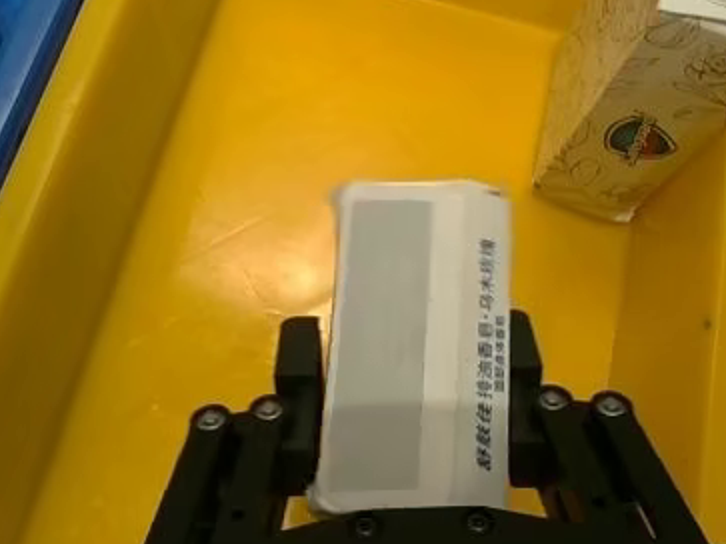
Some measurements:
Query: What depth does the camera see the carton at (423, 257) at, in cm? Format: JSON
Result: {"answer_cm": 15.6}
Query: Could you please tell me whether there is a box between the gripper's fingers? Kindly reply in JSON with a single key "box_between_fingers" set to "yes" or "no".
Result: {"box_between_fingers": "yes"}
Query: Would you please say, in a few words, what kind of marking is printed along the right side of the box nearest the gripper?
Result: Dark Chinese characters
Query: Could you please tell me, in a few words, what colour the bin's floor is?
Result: Yellow-orange
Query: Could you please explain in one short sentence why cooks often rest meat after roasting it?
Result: Resting helps the meat keep more of its juices when it is sliced.
